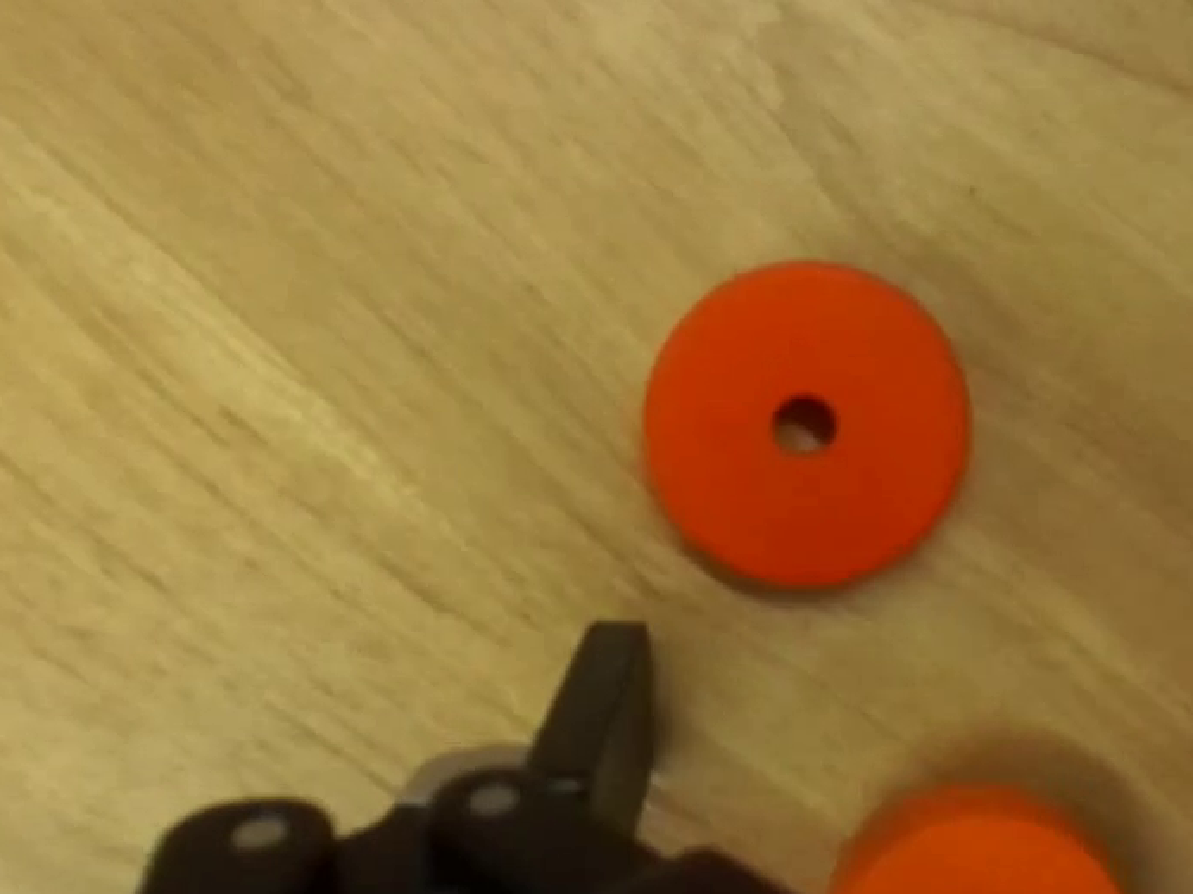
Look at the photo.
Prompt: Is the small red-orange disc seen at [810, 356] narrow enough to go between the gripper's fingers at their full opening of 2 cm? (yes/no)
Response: No.

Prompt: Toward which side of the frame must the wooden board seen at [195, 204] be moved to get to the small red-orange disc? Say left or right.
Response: Right.

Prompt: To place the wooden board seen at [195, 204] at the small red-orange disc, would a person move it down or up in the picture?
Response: Down.

